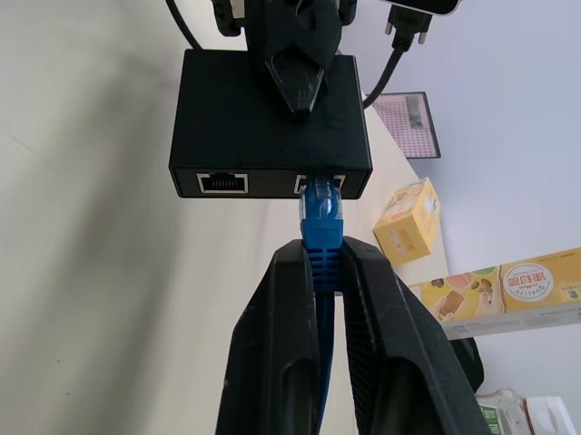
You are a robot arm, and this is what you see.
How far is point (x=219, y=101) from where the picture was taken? about 11.0 centimeters
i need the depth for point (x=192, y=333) about 20.6 centimeters
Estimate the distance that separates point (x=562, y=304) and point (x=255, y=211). about 29.0 centimeters
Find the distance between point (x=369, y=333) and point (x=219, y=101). about 8.2 centimeters
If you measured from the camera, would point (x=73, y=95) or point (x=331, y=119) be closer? point (x=331, y=119)
